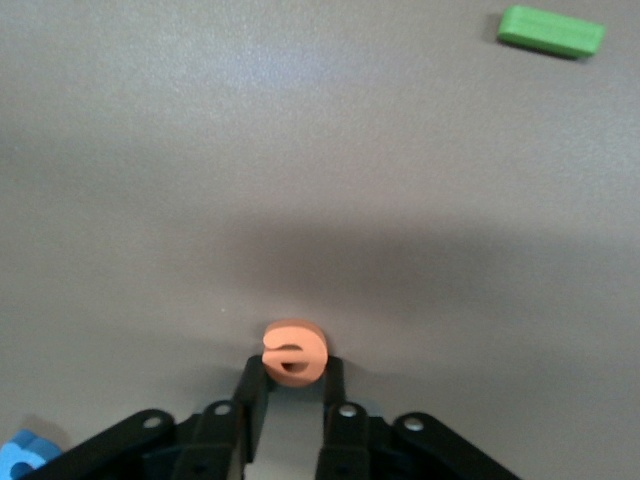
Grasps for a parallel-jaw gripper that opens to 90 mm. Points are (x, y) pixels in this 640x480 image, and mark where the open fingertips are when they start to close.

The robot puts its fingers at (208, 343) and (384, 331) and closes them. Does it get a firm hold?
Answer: Yes

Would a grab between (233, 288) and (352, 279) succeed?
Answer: No

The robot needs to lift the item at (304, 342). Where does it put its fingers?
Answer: [[295, 287], [297, 412]]

